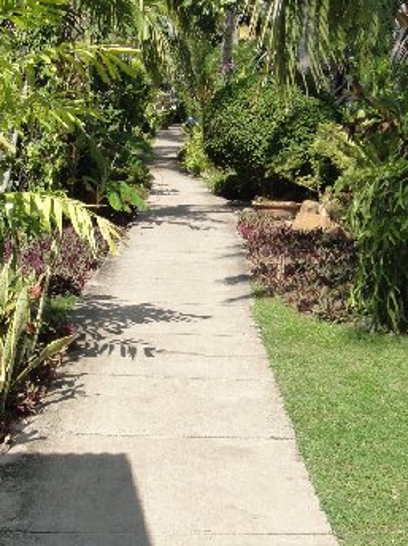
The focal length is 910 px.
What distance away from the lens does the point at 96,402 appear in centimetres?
602

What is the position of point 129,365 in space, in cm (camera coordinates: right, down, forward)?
(-57, 71, 688)

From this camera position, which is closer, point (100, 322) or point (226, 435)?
point (226, 435)

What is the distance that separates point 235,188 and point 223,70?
6287 millimetres

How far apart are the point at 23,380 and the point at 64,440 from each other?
857 millimetres

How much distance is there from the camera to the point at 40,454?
5131mm

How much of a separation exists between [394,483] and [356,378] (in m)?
1.83

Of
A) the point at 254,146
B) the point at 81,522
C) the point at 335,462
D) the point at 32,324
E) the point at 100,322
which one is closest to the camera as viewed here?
the point at 81,522

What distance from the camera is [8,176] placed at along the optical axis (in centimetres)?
762

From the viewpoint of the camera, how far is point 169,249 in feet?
38.9

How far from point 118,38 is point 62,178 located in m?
2.91

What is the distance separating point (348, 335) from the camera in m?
7.88

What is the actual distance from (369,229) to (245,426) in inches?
102

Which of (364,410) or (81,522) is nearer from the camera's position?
(81,522)

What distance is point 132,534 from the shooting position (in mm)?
4247

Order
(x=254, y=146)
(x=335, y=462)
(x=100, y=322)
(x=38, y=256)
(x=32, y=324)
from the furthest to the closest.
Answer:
(x=254, y=146)
(x=38, y=256)
(x=100, y=322)
(x=32, y=324)
(x=335, y=462)

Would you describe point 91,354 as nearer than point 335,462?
No

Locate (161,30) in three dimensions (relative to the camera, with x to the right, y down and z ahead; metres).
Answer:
(-0.71, -3.98, 15.05)

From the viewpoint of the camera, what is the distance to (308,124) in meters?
14.7

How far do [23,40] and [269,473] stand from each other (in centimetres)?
605

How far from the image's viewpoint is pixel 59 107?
6332 mm

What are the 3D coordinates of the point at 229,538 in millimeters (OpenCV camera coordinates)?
(120, 1252, 4239)

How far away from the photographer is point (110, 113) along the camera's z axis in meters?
13.9
